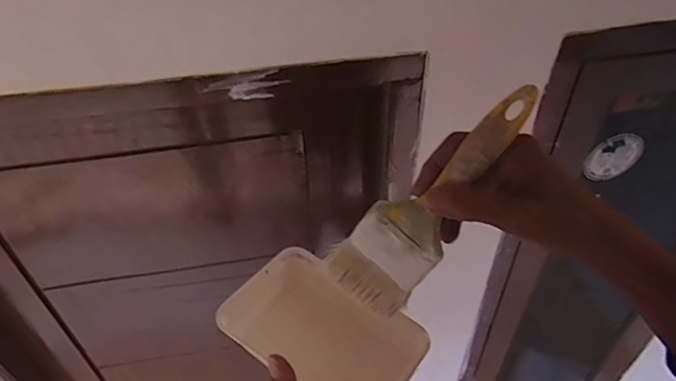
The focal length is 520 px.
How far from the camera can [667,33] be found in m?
0.756

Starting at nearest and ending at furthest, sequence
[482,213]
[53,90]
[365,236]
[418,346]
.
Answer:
[482,213], [365,236], [418,346], [53,90]

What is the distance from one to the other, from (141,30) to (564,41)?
0.601 metres

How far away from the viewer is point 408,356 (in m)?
0.475

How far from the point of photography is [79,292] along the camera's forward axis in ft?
3.527

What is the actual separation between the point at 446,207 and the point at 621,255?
0.410ft

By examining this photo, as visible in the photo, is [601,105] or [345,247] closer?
[345,247]

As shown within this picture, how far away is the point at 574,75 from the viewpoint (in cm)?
79.8

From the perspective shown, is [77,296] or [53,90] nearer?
[53,90]

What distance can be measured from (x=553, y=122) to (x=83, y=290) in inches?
37.93

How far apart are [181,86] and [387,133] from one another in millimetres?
315

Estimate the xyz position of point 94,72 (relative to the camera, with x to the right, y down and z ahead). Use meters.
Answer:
(-0.356, -0.172, 0.760)

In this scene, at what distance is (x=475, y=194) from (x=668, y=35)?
1.998ft

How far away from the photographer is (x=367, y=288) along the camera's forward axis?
1.301 feet

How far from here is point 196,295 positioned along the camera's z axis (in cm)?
112.3

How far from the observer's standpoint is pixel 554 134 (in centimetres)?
87.8

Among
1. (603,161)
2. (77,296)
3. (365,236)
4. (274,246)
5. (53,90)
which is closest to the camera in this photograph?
(365,236)

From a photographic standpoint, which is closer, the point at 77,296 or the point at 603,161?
the point at 603,161

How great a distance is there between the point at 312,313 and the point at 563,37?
538mm

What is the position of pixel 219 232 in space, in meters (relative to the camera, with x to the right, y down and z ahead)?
(-0.282, 0.099, 1.237)

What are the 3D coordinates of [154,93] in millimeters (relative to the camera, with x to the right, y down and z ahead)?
(-253, -134, 720)

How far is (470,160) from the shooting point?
0.348m

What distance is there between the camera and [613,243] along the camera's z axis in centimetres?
35.2
